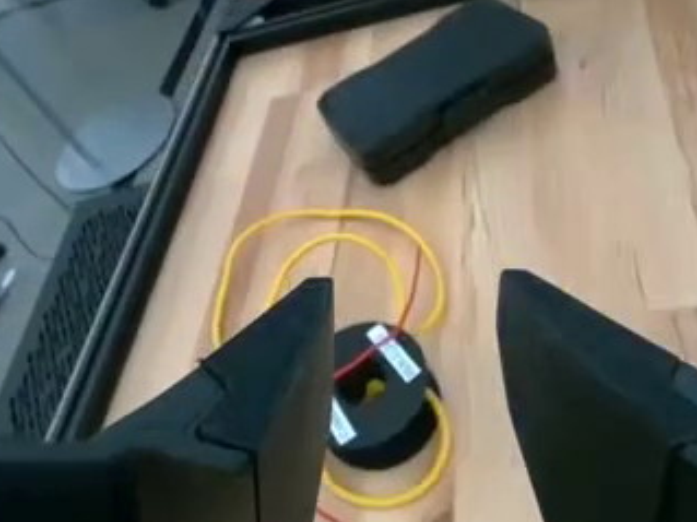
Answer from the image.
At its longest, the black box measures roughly 0.16 m.
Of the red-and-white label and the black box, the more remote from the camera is the black box.
